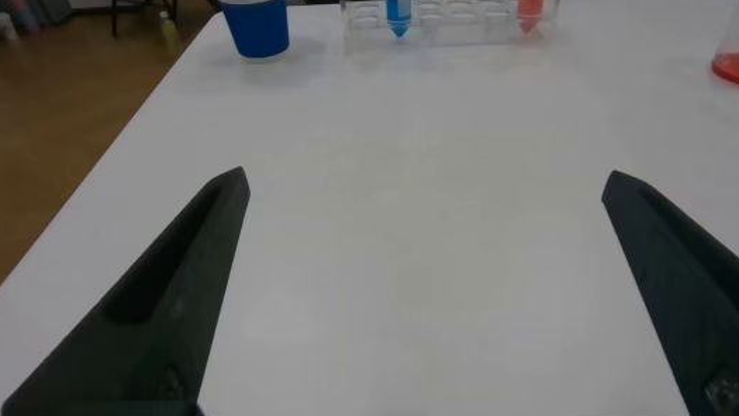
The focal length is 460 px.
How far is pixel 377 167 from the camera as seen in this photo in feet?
1.179

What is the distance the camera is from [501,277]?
27.3 centimetres

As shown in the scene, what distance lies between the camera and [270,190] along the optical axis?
34.9cm

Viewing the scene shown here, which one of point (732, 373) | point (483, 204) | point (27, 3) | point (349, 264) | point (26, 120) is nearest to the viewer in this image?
point (732, 373)

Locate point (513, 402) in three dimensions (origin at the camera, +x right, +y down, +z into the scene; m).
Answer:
(0.070, 0.094, 0.217)

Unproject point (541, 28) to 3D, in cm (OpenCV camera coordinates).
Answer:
(20.7, -21.5, 53.1)

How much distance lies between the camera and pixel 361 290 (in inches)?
10.78

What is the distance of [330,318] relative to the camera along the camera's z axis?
0.857 feet

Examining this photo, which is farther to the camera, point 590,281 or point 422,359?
point 590,281

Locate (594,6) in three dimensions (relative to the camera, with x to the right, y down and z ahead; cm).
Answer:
(29.8, -26.7, 57.9)

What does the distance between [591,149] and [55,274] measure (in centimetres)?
39.8

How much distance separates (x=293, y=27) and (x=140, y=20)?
2617 millimetres

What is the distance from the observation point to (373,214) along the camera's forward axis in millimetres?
321

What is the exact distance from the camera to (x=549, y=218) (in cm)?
30.7

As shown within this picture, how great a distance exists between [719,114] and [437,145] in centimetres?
25.6

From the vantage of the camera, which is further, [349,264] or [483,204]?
[483,204]

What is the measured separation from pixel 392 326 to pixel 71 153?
185.2cm

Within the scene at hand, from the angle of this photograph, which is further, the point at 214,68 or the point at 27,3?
the point at 27,3

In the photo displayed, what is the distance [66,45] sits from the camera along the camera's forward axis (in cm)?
249.3

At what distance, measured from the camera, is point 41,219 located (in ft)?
4.768

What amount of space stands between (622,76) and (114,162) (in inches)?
18.93

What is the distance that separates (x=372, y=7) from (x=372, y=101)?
0.636ft

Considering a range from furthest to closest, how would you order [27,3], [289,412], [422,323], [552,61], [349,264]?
1. [27,3]
2. [552,61]
3. [349,264]
4. [422,323]
5. [289,412]
